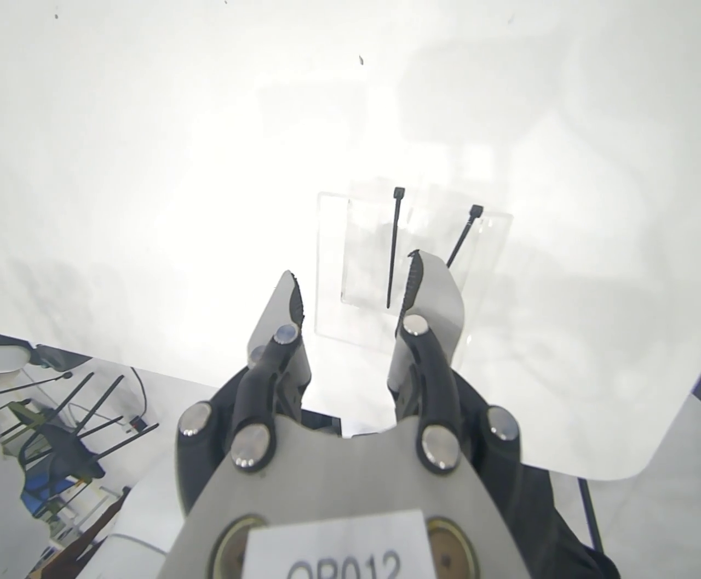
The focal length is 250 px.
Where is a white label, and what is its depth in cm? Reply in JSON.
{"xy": [388, 545], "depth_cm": 4.4}
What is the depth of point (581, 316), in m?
0.150
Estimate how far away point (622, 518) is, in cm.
105.3
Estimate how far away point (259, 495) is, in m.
0.051
